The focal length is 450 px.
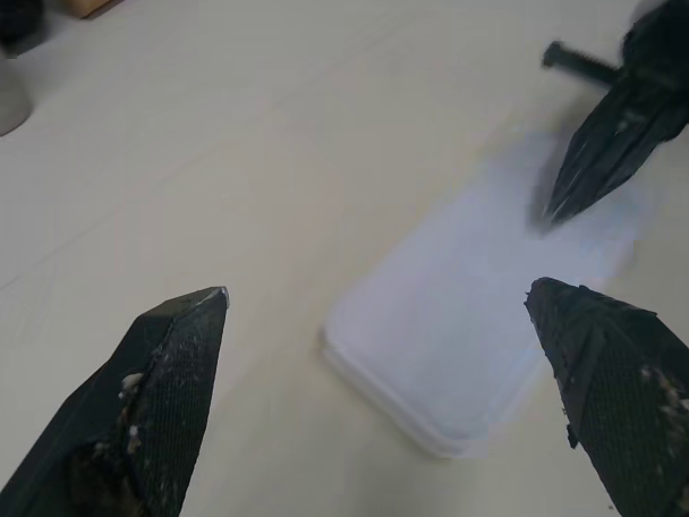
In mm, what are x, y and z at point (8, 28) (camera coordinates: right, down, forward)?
(-283, -194, 375)

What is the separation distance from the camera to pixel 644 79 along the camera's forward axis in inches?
8.40

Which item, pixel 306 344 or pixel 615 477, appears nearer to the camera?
pixel 615 477

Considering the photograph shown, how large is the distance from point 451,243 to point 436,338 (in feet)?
0.193

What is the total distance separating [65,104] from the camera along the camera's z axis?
0.355 metres

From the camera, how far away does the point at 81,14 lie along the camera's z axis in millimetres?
445

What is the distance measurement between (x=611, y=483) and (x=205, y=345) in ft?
0.247

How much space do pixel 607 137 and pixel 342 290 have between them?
152 millimetres

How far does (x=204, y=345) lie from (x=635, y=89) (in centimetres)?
23.3

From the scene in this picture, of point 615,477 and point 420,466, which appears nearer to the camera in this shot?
point 615,477

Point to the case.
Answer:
(479, 337)

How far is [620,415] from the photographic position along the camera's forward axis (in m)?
0.071

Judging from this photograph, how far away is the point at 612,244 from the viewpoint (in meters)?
0.252

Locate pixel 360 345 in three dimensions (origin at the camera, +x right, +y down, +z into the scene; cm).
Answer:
(0.8, 4.2, 21.8)

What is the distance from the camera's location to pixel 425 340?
0.721 ft

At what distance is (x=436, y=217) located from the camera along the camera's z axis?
0.265m

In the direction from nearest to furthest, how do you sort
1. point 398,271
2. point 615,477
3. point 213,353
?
point 615,477 < point 213,353 < point 398,271

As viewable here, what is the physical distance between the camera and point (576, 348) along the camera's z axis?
8.4cm
